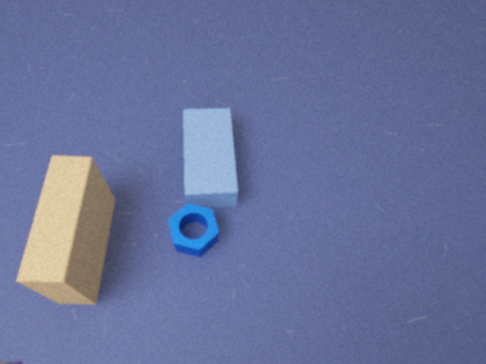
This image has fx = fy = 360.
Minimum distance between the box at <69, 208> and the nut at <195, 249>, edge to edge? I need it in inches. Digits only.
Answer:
2.1
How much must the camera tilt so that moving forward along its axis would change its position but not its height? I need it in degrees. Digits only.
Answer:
59
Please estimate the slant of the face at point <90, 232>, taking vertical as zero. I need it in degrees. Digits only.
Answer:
0
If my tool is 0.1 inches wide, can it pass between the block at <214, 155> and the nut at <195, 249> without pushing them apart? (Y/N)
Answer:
Y.
